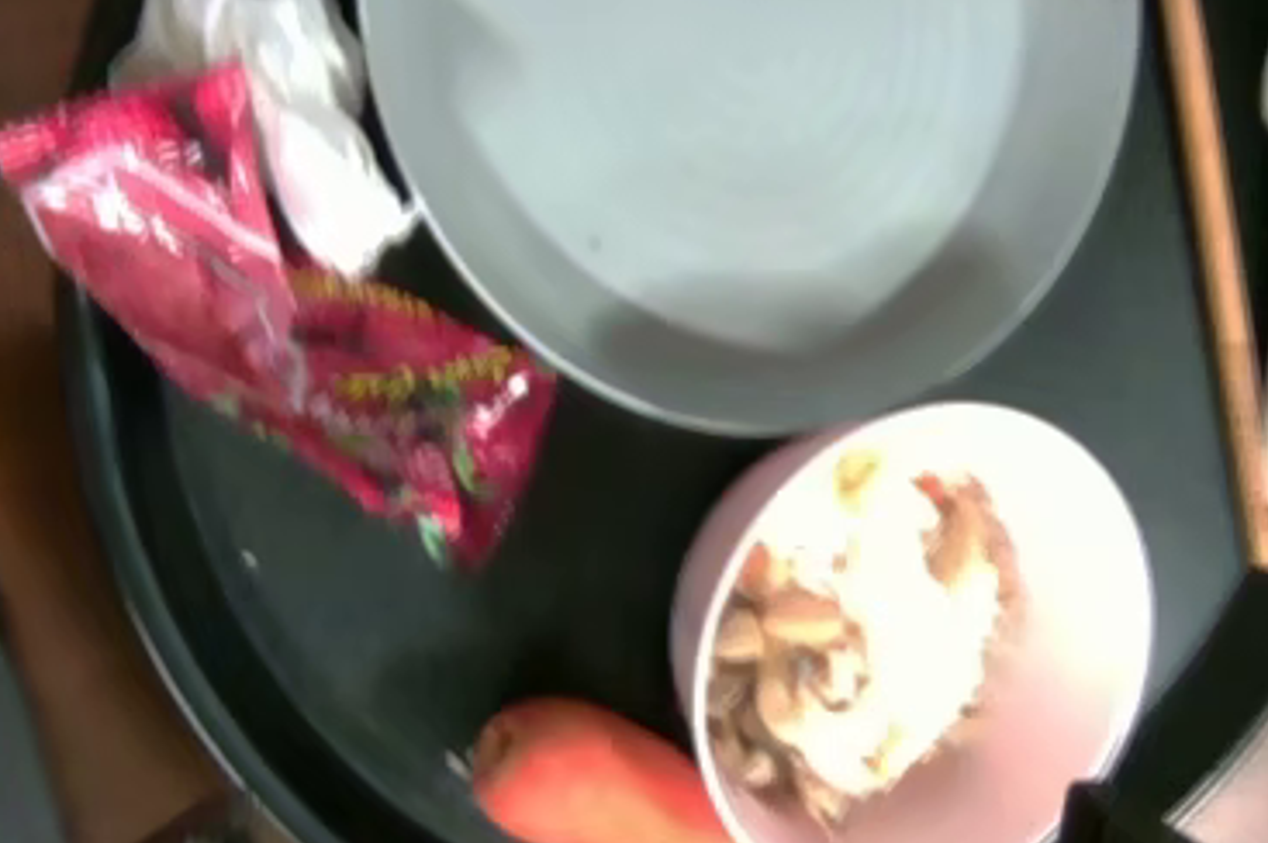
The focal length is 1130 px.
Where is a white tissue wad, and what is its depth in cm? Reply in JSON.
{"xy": [226, 15], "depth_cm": 19.2}
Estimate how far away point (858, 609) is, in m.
0.270
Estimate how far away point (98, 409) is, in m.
0.211
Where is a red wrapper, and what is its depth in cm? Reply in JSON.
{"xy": [409, 402], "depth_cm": 23.4}
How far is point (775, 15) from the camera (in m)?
0.262
